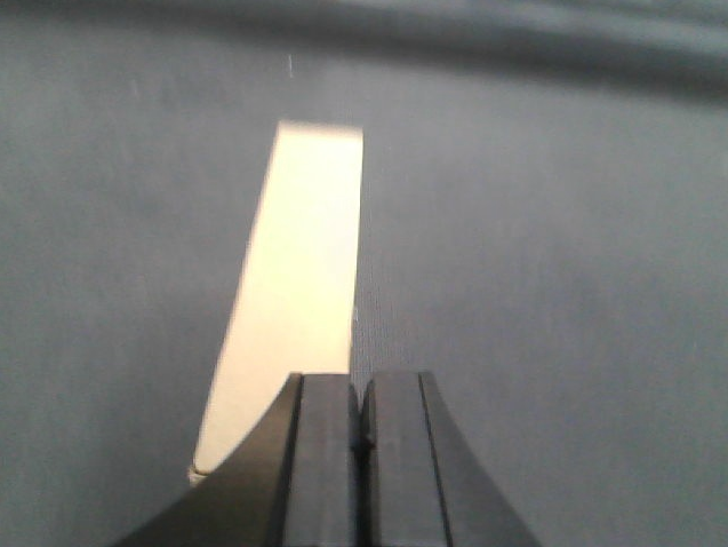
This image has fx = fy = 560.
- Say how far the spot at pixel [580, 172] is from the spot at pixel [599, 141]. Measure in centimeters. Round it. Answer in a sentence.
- It's about 9 cm.
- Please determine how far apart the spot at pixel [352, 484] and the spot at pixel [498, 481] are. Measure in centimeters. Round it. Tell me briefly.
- About 32 cm apart.
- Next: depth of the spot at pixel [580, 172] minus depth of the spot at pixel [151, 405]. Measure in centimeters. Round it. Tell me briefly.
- By about 28 cm.
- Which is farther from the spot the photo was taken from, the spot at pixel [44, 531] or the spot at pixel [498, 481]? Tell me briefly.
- The spot at pixel [498, 481], I'd say.
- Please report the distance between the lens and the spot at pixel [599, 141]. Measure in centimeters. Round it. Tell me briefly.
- Somewhere near 72 cm.
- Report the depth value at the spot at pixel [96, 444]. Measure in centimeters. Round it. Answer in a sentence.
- The camera is 35 cm from the spot at pixel [96, 444].
